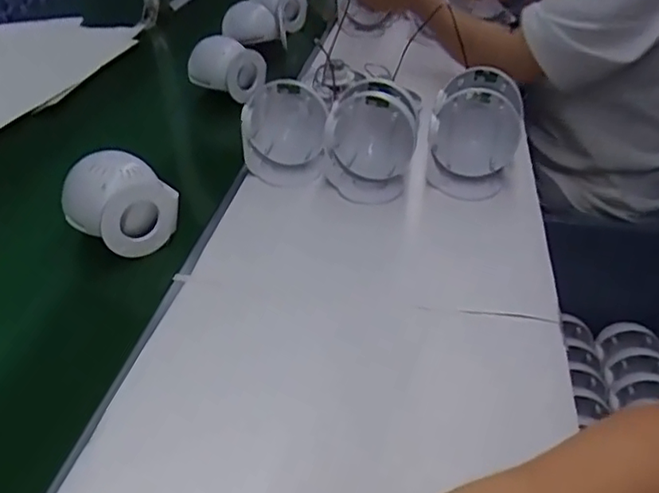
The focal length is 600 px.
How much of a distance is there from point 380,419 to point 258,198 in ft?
0.992

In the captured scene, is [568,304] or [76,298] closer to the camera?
[76,298]

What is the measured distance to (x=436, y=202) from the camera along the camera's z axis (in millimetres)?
741

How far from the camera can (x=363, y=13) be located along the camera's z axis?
1165 millimetres

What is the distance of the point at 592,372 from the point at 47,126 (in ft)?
3.264

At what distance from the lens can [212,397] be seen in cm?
70.8

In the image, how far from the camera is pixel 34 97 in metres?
1.723

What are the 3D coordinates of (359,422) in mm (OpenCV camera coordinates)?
(34, 203, 689)

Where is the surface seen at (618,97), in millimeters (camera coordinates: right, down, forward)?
(416, -215, 863)

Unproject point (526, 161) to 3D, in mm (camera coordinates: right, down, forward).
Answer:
(243, -106, 738)

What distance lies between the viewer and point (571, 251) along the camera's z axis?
989 mm

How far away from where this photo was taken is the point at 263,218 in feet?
2.375

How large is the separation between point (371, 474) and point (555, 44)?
24.28 inches

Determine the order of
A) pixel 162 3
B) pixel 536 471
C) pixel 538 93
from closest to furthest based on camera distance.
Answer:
pixel 536 471, pixel 538 93, pixel 162 3

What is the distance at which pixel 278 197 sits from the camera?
748 mm

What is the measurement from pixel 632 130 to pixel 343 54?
68.7cm

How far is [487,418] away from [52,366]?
0.527 m

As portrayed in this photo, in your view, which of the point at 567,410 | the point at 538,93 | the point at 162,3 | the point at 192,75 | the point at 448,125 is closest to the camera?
the point at 567,410

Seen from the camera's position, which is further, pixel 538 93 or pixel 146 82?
pixel 146 82

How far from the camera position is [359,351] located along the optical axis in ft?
2.150

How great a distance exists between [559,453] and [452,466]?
0.303m

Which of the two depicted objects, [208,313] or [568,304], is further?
[568,304]

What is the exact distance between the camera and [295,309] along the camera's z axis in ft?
2.154
